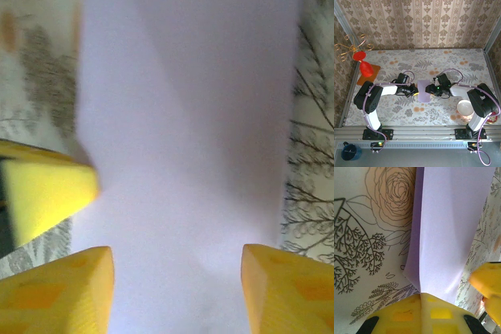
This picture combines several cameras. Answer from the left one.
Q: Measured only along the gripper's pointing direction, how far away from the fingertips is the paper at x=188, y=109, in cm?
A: 4.2
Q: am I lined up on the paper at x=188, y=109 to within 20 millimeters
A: No
